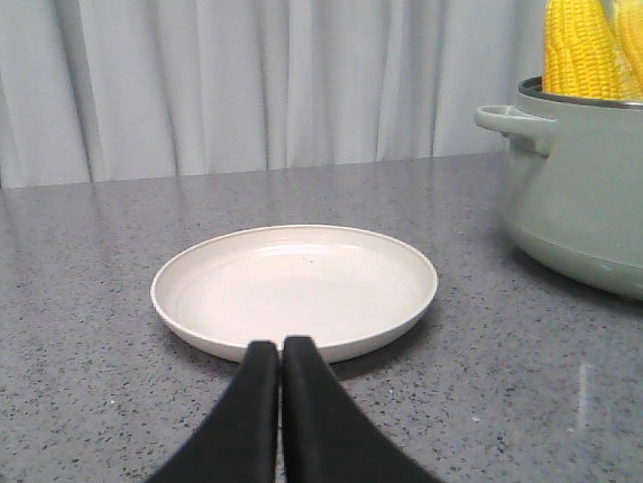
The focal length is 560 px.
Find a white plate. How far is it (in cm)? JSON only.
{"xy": [293, 283], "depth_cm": 42.6}
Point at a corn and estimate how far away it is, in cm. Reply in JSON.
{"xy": [582, 46], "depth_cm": 40.6}
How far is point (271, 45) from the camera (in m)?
0.763
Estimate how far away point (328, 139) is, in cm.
80.5
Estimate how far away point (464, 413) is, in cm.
29.1
